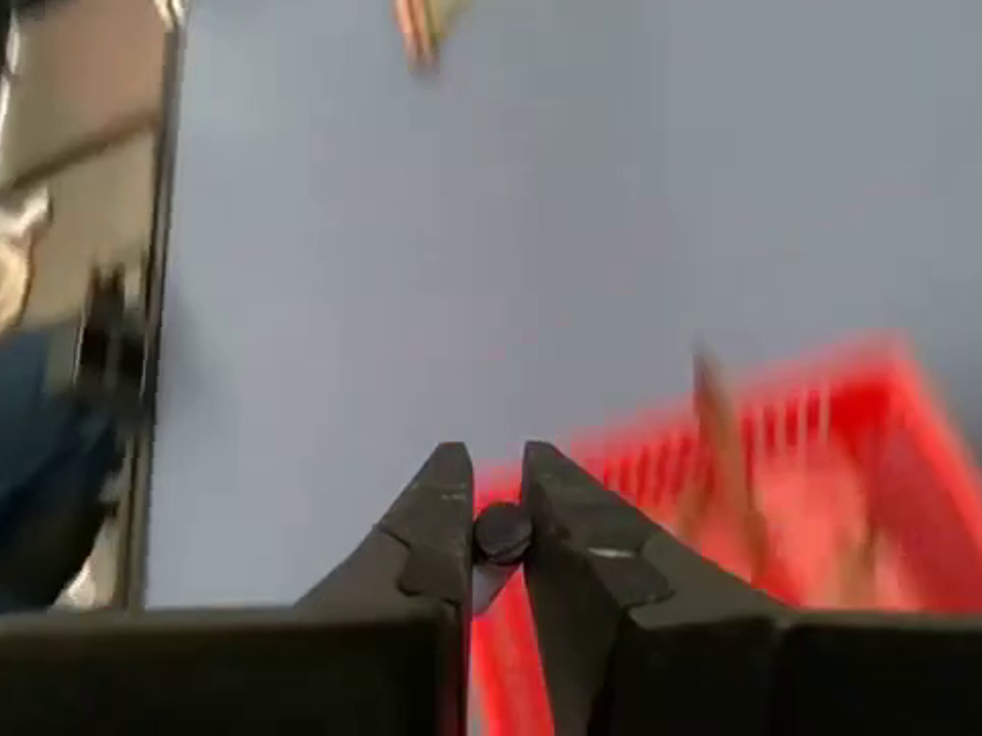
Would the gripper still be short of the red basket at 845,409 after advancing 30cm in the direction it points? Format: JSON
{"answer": false}
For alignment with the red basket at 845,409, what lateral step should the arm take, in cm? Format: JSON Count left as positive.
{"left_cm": -12.5}
